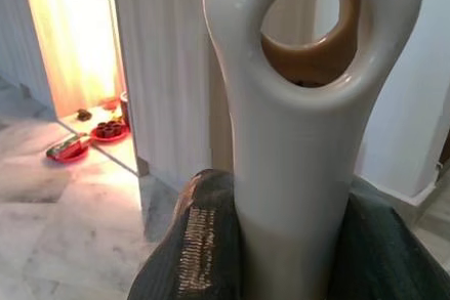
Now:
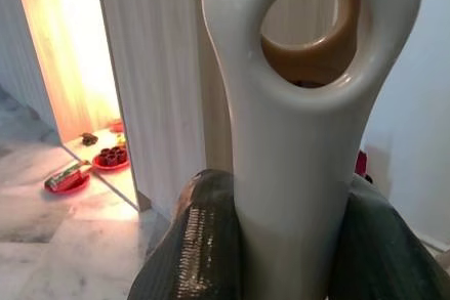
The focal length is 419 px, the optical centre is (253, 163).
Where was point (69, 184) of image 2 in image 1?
[70, 153]
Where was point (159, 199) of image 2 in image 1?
[160, 162]
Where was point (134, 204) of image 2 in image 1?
[134, 170]
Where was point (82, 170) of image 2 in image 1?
[82, 141]
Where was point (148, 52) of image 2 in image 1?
[158, 25]
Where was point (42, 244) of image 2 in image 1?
[51, 204]
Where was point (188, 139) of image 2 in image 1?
[193, 102]
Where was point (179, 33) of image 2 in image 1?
[190, 7]
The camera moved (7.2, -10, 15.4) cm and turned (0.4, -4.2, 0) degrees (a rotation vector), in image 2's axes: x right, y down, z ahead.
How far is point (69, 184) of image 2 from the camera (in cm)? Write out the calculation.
Same point in image 1: (70, 153)
Lens distortion: small
Corrected for the turn = (70, 153) rotated by (-0.4, 4.2, 0) degrees = (106, 156)
Disparity in x = 106 - 69 = 37 px
Pixels from centre = 106 - 253 = -147 px
Depth = (focal length * move right - pixels from centre * move ahead) / disparity = (419 * 7.2 - (-147) * 15.4) / 37 = (3016.8 - (-2263.8)) / 37 = 5280.6 / 37 = 142.7 cm
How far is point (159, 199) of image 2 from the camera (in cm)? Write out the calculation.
Same point in image 1: (160, 162)
Lens distortion: small
Corrected for the turn = (160, 162) rotated by (-0.4, 4.2, 0) degrees = (192, 165)
Disparity in y = 165 - 199 = -34 px
Pixels from centre = 165 - 163 = 2 px
Depth = (focal length * move down - pixels from centre * move ahead) / disparity = (419 * (-10) - 2 * 15.4) / (-34) = (-4190 - 30.8) / (-34) = -4220.8 / (-34) = 124.1 cm
